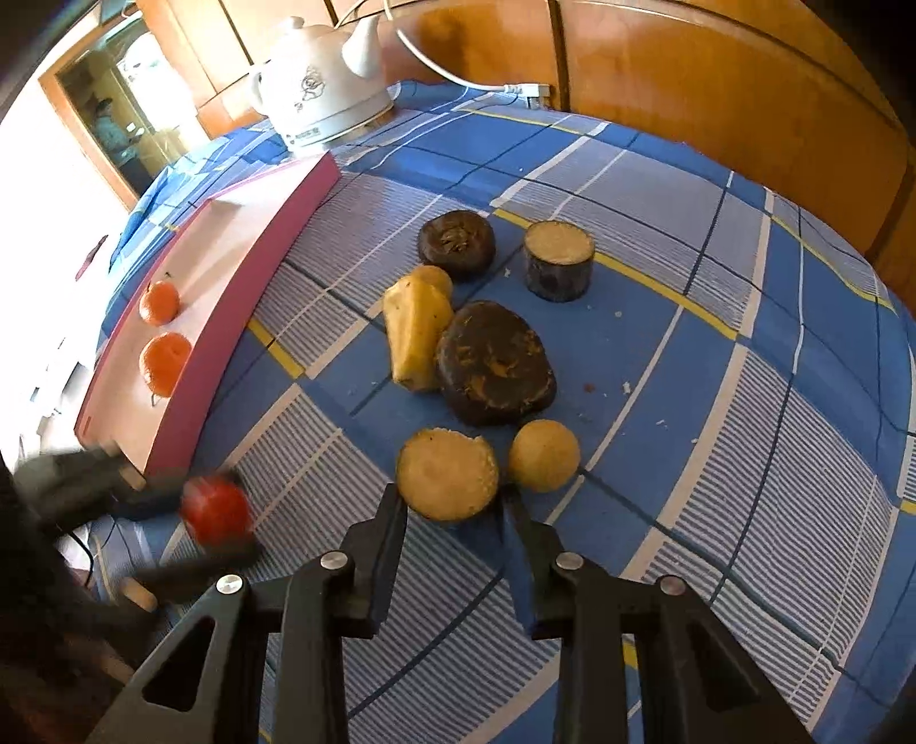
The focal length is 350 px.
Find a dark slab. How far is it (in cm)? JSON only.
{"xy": [496, 364], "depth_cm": 12.7}
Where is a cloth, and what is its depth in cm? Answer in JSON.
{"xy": [716, 401], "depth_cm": 12.6}
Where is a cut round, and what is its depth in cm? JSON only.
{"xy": [447, 475], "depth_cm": 10.9}
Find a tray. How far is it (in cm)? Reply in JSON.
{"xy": [241, 275], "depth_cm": 18.1}
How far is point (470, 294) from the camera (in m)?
0.175
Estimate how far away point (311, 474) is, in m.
0.146
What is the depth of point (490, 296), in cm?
17.3
